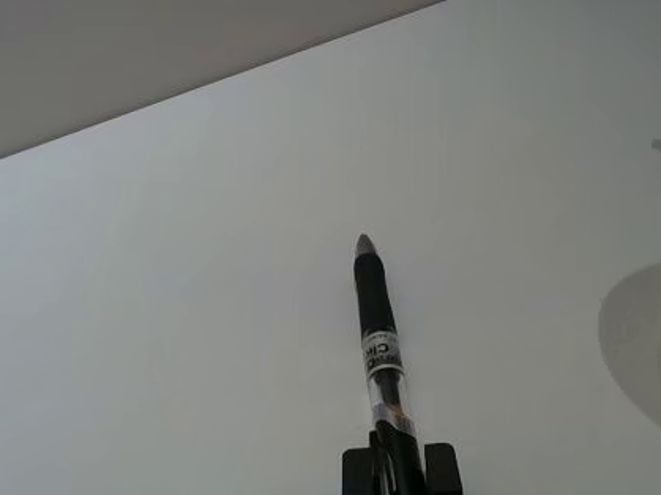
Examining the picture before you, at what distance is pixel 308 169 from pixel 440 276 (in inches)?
3.61

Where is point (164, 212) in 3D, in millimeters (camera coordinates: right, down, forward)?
(-72, -15, 279)

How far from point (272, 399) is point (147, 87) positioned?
0.733 ft

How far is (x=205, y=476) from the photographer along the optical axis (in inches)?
7.45

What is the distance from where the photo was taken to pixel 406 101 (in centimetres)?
34.8

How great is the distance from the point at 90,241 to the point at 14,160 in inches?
3.37

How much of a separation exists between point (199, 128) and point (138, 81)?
2.15 inches

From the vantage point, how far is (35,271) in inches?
9.94

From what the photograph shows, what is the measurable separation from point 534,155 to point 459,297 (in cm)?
10.9

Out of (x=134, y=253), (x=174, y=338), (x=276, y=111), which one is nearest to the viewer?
(x=174, y=338)

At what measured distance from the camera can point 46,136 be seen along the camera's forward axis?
0.339 m

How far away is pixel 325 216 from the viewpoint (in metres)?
0.275

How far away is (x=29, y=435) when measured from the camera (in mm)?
199

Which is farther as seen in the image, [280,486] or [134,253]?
[134,253]

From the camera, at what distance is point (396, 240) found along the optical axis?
26.4 centimetres

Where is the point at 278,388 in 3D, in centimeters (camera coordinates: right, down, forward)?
(-1.7, 4.8, 21.2)

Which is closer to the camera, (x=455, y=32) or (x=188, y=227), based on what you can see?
(x=188, y=227)

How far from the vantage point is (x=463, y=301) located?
0.237 metres

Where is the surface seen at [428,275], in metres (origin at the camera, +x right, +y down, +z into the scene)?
(0.040, 0.011, 0.249)

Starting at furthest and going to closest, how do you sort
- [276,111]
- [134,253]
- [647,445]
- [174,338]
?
[276,111] > [134,253] > [174,338] > [647,445]

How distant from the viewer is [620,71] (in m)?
0.369

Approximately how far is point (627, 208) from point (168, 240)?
0.665ft

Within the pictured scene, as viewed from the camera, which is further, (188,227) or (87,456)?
(188,227)
